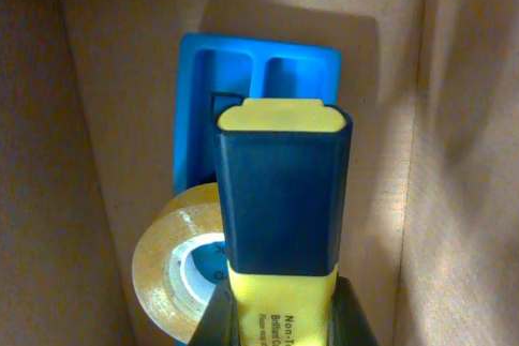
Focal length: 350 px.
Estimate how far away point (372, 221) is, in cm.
15.2
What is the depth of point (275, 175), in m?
0.061
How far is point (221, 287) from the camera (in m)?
0.083
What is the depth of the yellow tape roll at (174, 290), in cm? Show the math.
Physical span ≈ 4.7 cm
Edge pixels: (162, 329), (189, 190)
Apparent span = √((189 − 162)² + (329 − 190)²) = 142 px
Distance from the camera = focal length × physical span ÷ apparent span = 350 × 4.7 ÷ 142 = 11.6 cm
